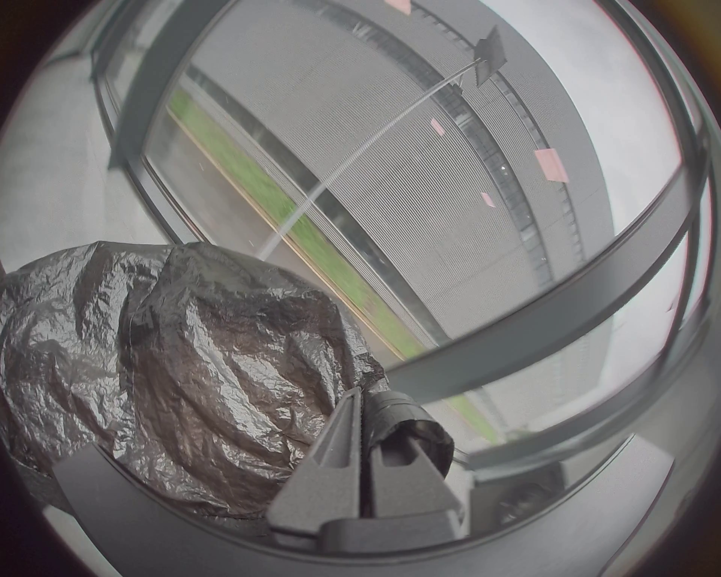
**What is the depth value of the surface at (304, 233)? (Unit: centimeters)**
49.9 cm.

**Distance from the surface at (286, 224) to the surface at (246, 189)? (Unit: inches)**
6.0 in.

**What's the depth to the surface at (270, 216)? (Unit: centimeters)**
48.2 cm.

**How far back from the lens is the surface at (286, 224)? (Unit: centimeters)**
49.5 cm.

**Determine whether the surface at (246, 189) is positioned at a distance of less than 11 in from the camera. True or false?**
False.

